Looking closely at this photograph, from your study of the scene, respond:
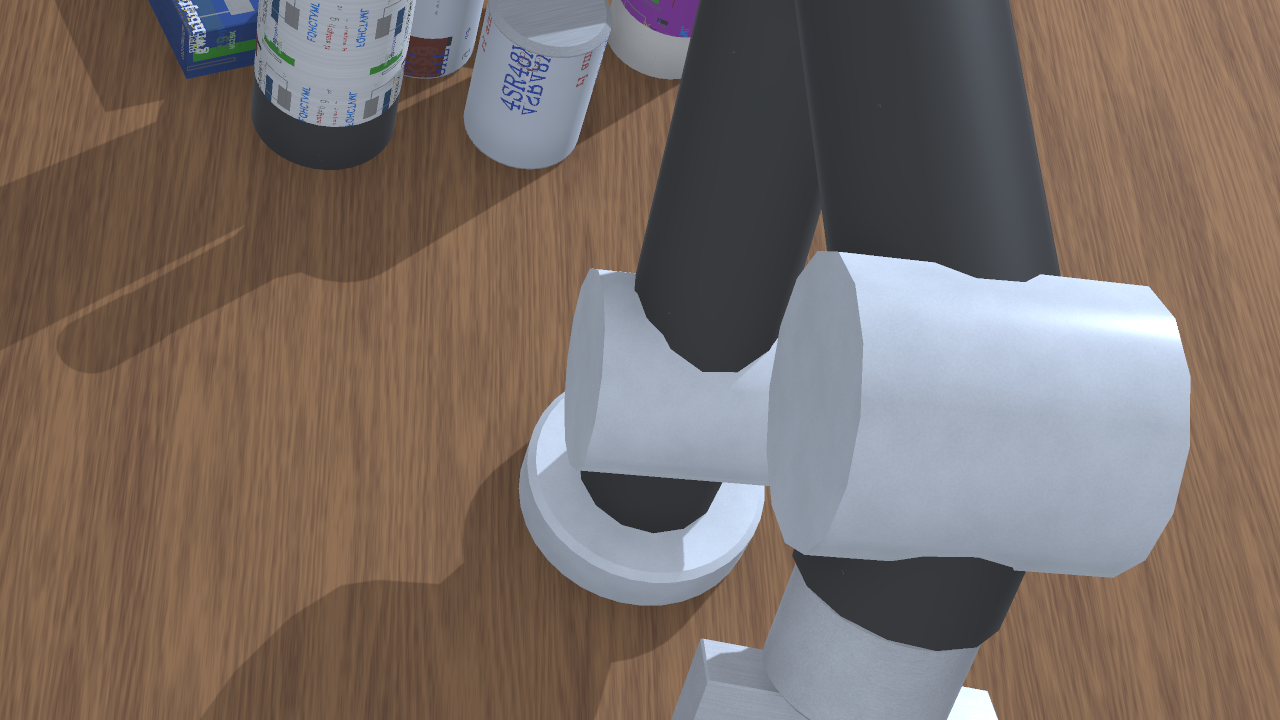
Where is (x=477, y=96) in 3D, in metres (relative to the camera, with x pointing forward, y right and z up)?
(1.087, -0.099, 0.161)

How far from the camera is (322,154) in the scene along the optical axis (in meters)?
1.07

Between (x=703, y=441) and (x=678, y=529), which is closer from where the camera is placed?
(x=703, y=441)

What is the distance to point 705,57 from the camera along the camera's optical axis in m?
0.78

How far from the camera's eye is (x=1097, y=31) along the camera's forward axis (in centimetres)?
131.7

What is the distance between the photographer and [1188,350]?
115.9cm

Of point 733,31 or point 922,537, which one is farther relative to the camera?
point 733,31

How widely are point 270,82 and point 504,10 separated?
143mm

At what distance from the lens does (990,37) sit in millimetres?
626

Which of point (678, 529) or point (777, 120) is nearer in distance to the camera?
point (777, 120)

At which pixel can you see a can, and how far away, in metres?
[535, 78], 1.046 metres

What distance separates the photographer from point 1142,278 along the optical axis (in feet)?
3.89

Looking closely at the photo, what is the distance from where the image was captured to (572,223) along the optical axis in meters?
1.10

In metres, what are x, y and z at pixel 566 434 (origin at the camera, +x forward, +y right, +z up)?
(0.918, -0.038, -0.038)

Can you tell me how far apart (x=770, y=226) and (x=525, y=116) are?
308mm

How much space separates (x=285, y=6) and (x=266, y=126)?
0.11 meters

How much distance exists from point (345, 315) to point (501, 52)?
7.03 inches

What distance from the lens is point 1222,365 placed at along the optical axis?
3.800ft
